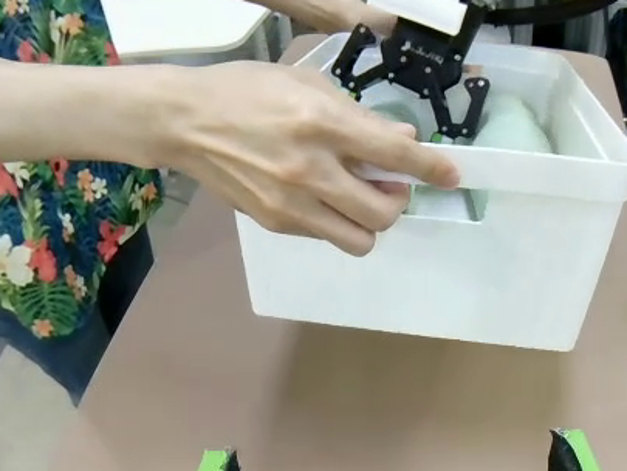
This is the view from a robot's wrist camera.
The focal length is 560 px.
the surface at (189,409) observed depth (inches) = 21.0
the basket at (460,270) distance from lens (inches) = 15.3
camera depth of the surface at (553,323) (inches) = 15.5
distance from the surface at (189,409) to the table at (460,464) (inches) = 10.5
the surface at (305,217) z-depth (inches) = 11.2
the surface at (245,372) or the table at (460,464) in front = table at (460,464)
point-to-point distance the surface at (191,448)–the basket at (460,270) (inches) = 12.1
